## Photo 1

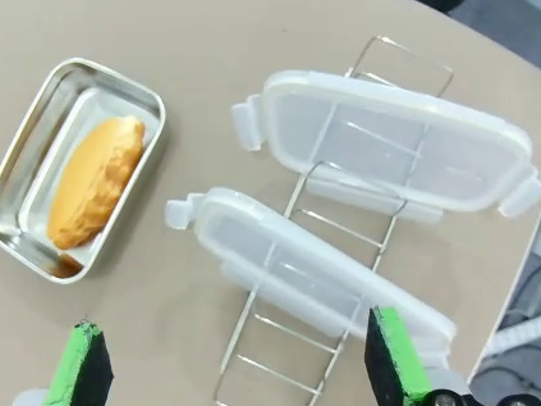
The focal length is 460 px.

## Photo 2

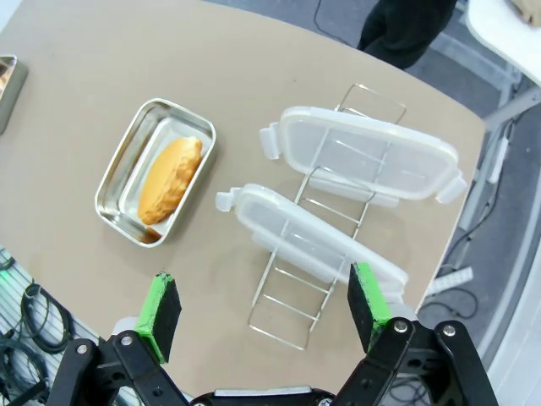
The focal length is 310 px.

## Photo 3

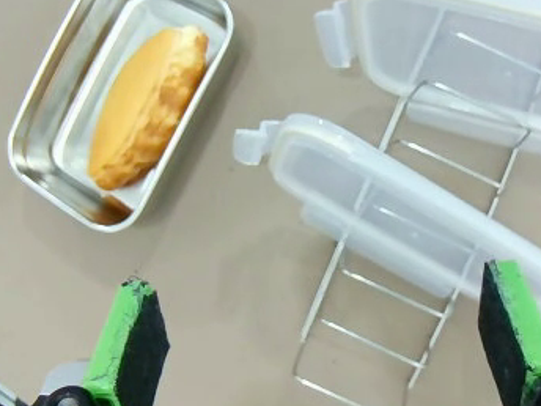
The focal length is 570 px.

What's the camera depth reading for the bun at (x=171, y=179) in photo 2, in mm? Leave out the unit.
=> 400
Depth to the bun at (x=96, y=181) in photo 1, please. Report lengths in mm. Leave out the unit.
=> 400
